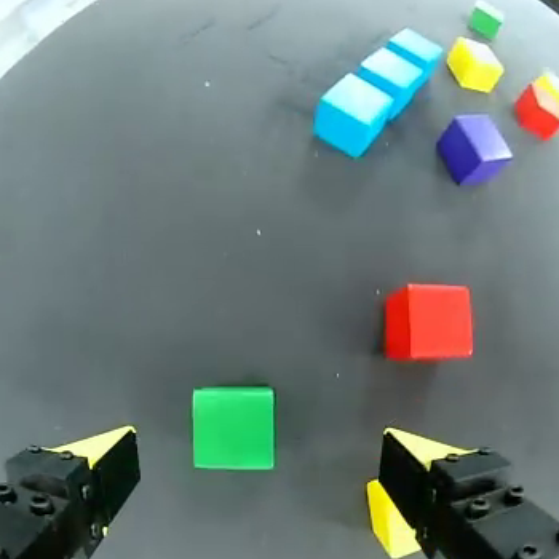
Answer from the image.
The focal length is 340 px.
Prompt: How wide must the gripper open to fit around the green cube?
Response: about 3.1 cm

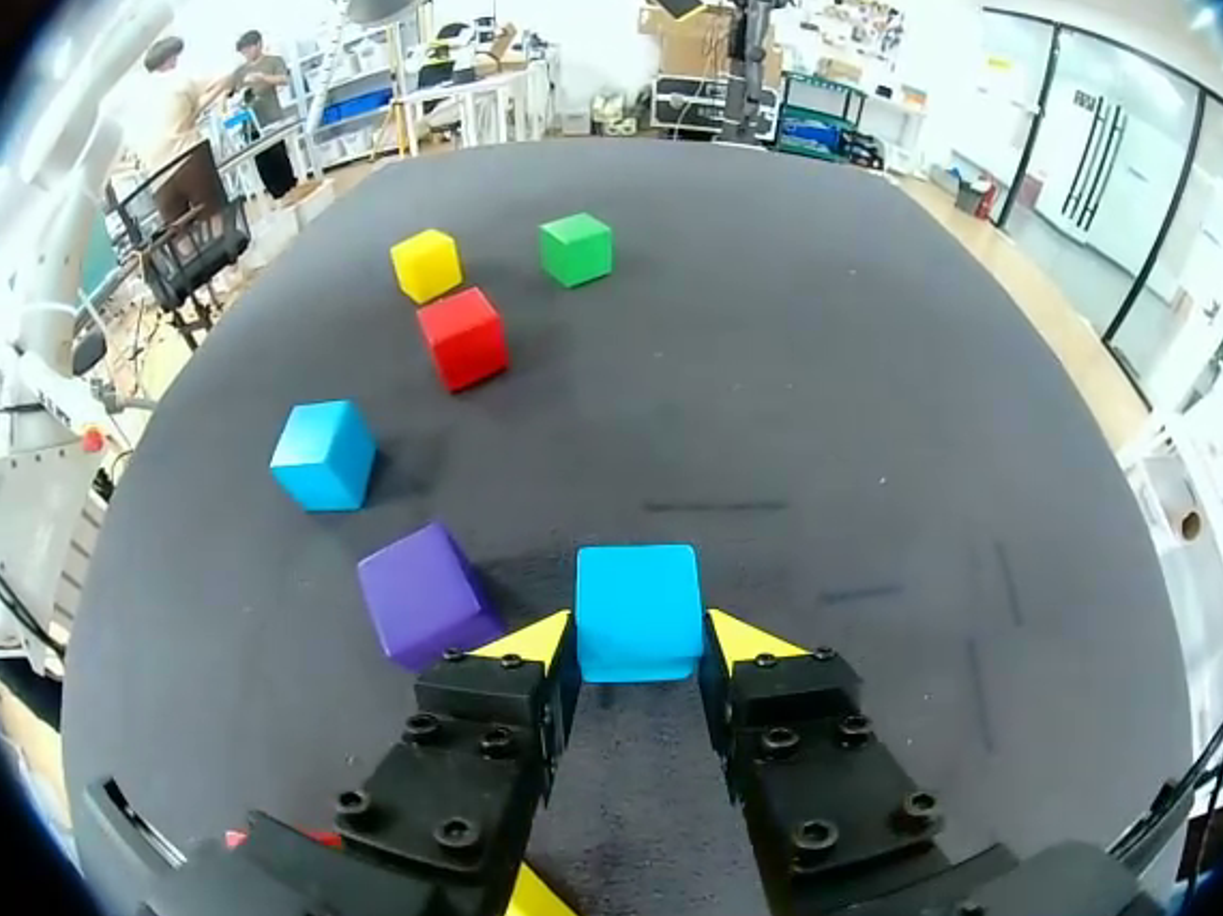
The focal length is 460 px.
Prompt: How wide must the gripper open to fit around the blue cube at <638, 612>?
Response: about 3.0 cm

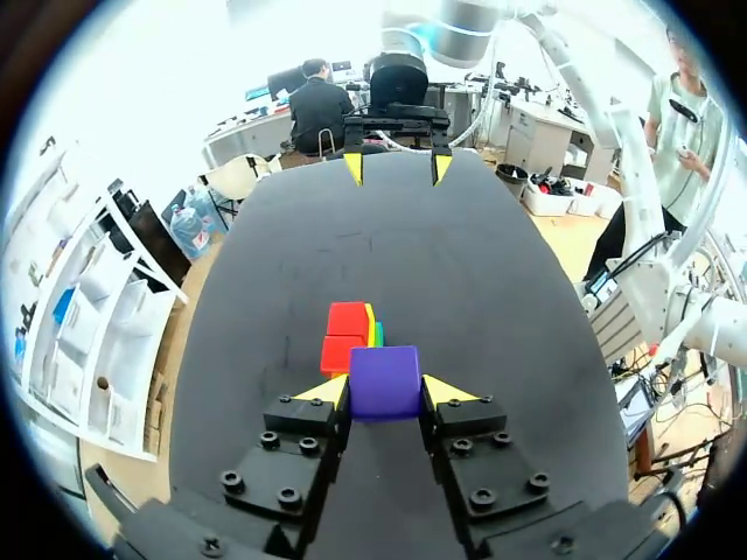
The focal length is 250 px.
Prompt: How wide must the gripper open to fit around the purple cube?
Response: about 3.0 cm

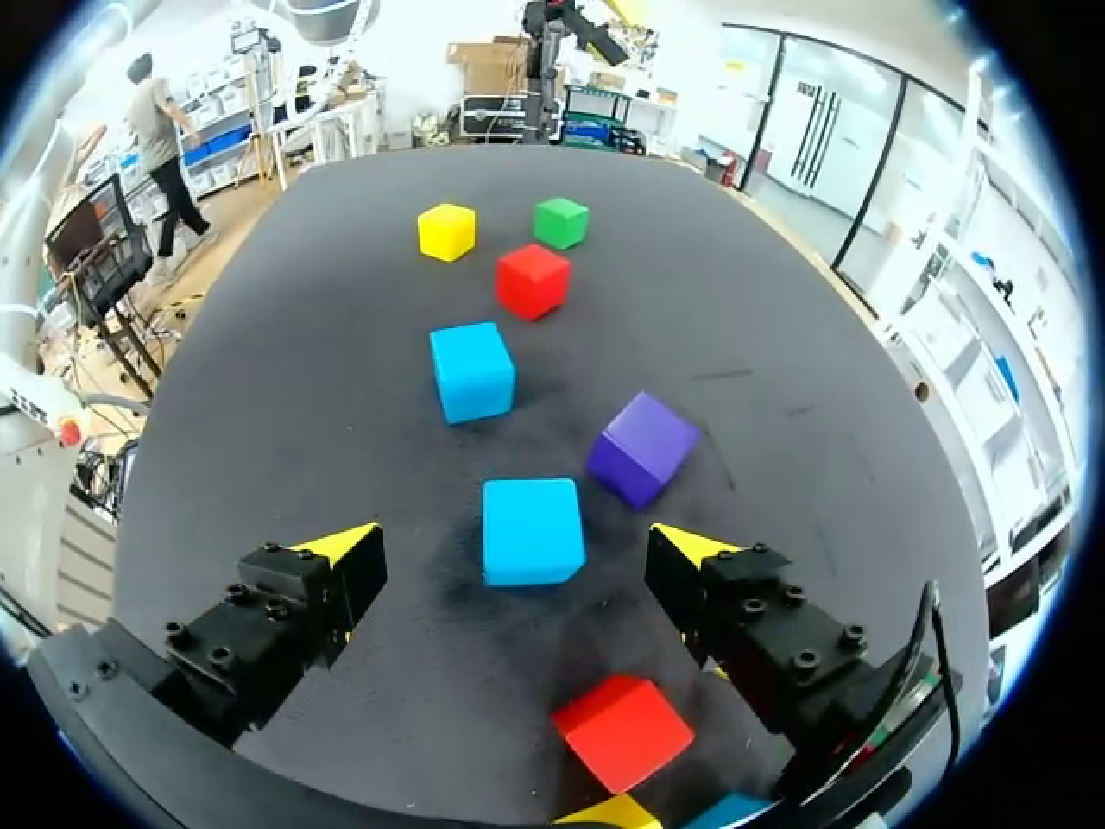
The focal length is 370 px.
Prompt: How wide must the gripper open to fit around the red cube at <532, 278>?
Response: about 4.2 cm

